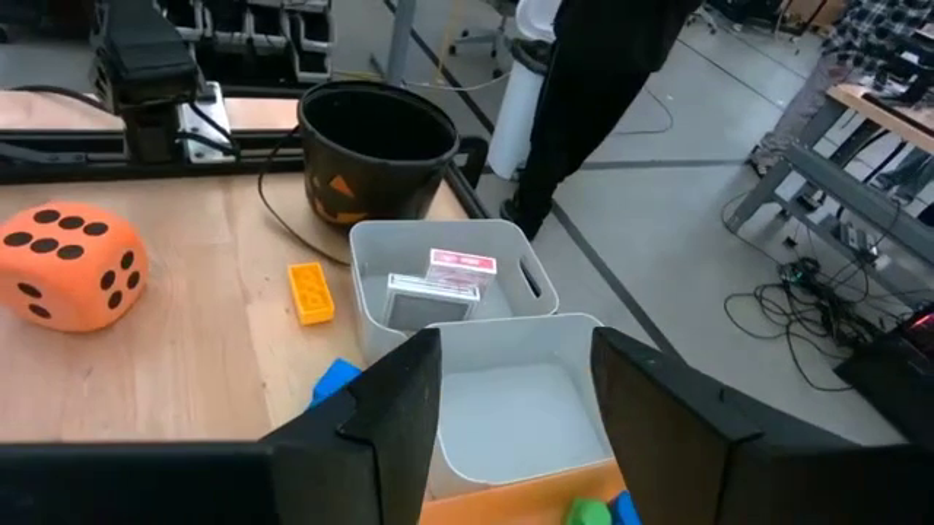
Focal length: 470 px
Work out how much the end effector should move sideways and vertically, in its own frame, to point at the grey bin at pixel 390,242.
9.5 cm left, 9.8 cm down
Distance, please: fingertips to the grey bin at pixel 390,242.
About 40.4 cm
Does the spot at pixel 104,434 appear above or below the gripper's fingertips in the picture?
Below
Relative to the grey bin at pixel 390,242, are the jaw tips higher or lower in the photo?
Lower
